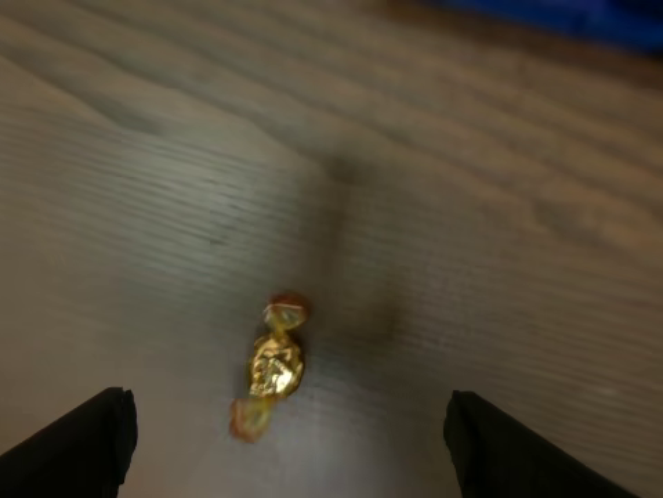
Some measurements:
Question: Say how far the tool tip is from the gold-wrapped candy near 278,360. Report lengths in m. A rough figure will do. Number only.
Answer: 0.08

